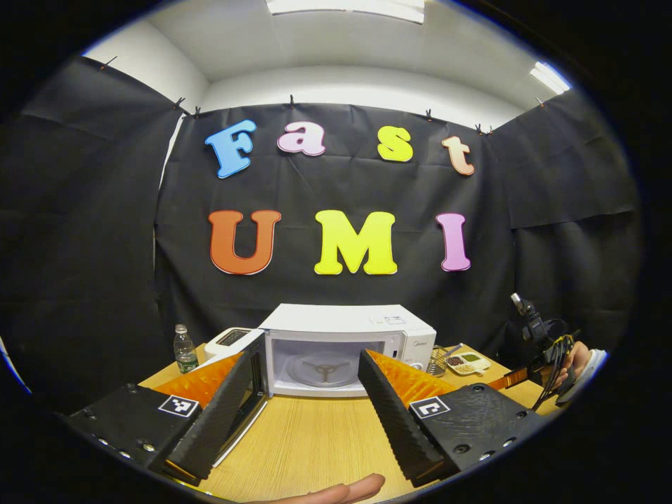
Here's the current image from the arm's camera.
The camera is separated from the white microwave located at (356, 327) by 476 millimeters.
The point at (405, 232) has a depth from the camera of 949 millimeters.
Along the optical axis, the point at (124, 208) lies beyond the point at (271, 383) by 154 millimeters.
